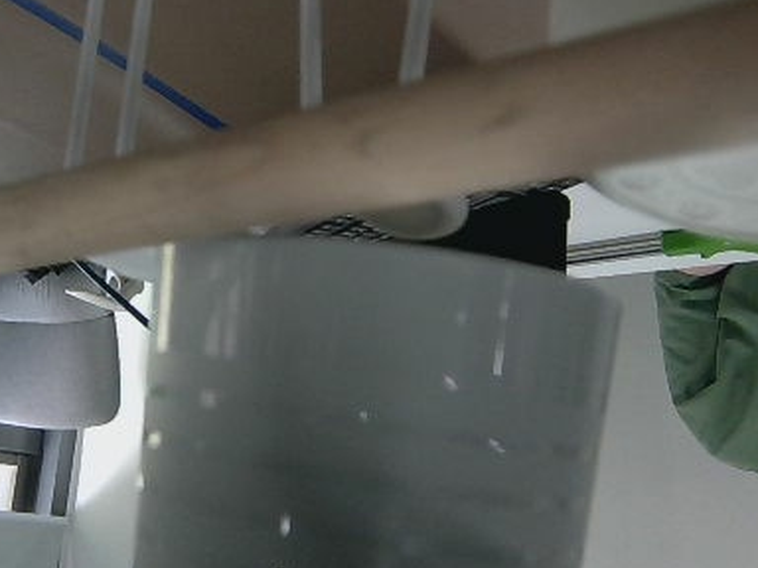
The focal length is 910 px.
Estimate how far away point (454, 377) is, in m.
0.106
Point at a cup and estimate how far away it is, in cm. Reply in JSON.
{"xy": [374, 425], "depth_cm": 10.5}
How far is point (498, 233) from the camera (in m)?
0.505
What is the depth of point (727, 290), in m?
1.233
